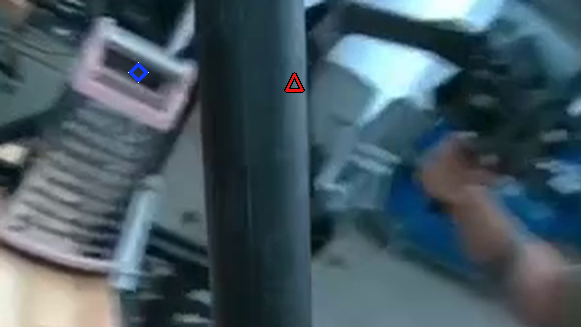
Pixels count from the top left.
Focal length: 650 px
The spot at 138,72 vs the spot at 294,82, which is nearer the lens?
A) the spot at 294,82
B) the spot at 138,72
A) the spot at 294,82
